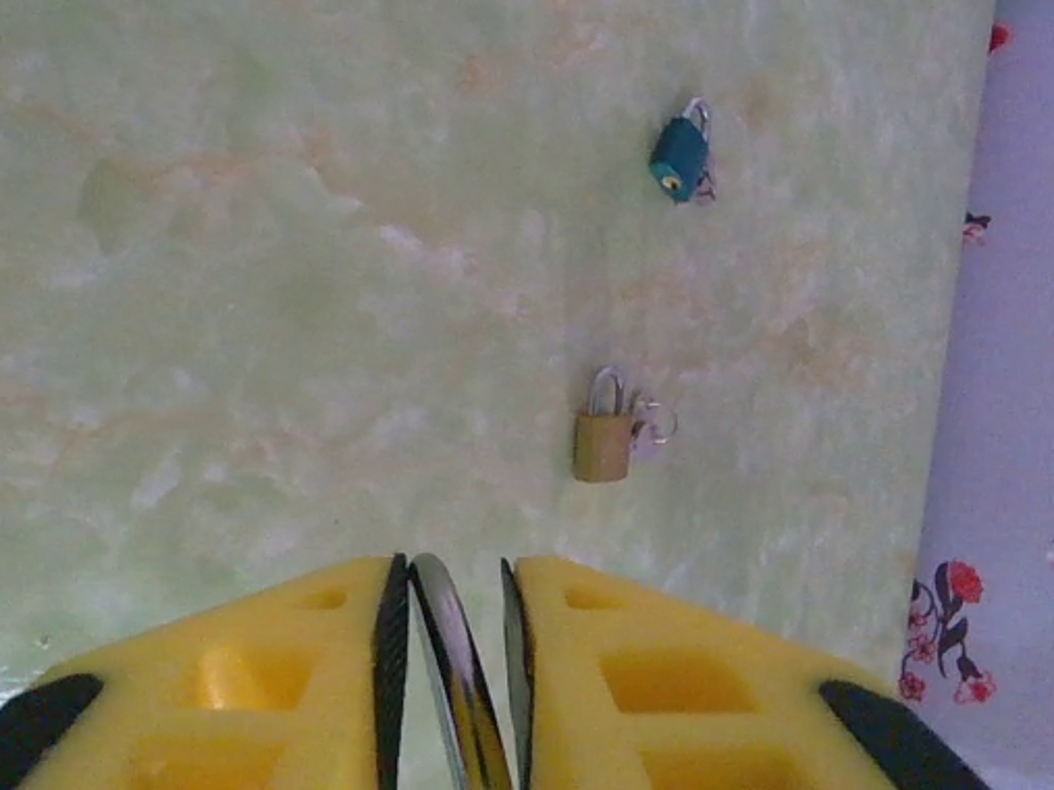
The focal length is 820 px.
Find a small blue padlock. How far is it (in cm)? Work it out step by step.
Pixel: (678, 159)
Opposite edges: (678, 114), (683, 203)
Size in pixels = √((683 - 678)² + (203 - 114)²) = 89 px
Physical size ≈ 3.6 cm
Depth = focal length · physical size / size in pixels = 820 · 3.6 / 89 = 33.2 cm
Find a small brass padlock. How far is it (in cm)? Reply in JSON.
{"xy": [603, 445], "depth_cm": 30.0}
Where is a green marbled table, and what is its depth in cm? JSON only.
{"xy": [198, 208], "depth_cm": 19.3}
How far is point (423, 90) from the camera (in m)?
0.24
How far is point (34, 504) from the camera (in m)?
0.17
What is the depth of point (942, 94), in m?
0.59
